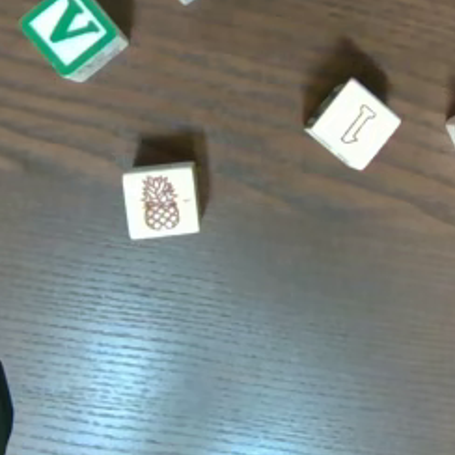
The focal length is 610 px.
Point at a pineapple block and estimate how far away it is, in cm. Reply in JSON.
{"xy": [161, 187], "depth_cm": 26.2}
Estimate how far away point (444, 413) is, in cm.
32.3
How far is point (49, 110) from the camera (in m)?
0.283
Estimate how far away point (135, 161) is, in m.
0.290
